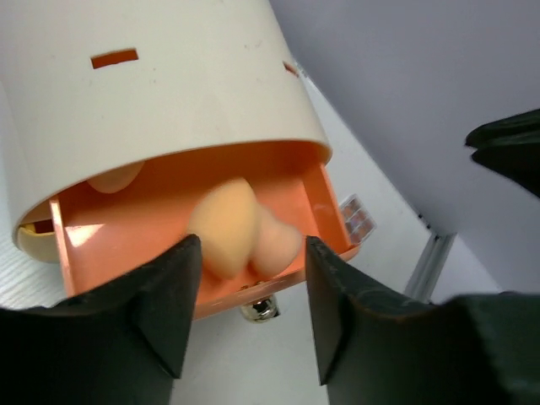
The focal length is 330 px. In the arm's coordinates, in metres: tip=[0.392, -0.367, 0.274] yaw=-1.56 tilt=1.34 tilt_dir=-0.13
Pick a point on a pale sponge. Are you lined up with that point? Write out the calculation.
Pale sponge: pixel (225, 218)
Where the gripper would land if lowered straight down: (220, 260)
Gap right in the image ≈ -0.001 m
Gap up in the image ≈ 0.022 m
Image right, in the arm's axes = (cos(yaw), sin(yaw)) = (cos(-1.56), sin(-1.56)) = (0.011, -1.000)
Image up, in the arm's axes = (-sin(yaw), cos(yaw)) = (1.000, 0.011)
Move = gap right × image right + gap up × image up = -0.001 × (0.011, -1.000) + 0.022 × (1.000, 0.011) = (0.022, 0.001) m
Goal = tip + move = (0.392, -0.367) + (0.022, 0.001) = (0.414, -0.366) m
Distance to move = √(0.022² + 0.001²) = 0.022 m
Lined up (within 0.02 m)? 0.022 ≥ 0.02, so no
